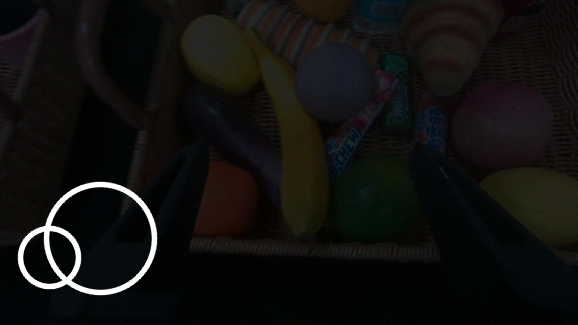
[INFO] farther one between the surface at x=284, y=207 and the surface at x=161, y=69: surface at x=161, y=69
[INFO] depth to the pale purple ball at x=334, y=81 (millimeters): 218
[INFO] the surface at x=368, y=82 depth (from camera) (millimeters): 227
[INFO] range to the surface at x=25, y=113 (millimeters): 240
